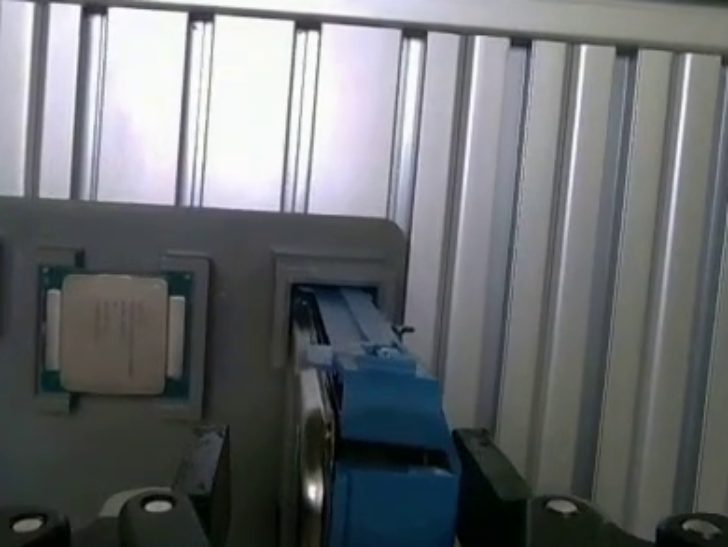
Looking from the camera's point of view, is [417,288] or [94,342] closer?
[94,342]

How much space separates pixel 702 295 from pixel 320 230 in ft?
0.492

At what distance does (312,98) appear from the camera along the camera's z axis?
0.880 ft

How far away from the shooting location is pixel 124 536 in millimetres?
101

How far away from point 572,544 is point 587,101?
0.694ft

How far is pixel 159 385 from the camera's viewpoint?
0.252 metres

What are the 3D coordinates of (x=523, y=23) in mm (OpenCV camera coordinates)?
(58, -92, 274)

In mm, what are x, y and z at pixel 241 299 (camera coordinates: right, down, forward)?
(-44, 9, 264)

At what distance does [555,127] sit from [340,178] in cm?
8.3

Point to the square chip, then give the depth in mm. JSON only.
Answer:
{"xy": [112, 333], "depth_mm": 247}

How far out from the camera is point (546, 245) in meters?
0.287

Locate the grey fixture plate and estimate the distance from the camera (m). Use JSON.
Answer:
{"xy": [127, 234], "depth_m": 0.255}

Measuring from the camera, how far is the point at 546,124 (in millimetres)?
281

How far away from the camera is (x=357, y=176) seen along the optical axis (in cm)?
27.3

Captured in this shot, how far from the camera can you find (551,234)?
0.287 metres

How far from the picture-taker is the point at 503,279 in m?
0.287

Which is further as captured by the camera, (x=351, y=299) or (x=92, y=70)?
(x=92, y=70)

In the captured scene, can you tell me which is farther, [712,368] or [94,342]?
[712,368]

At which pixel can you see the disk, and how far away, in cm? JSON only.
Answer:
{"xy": [392, 426], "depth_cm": 13.2}
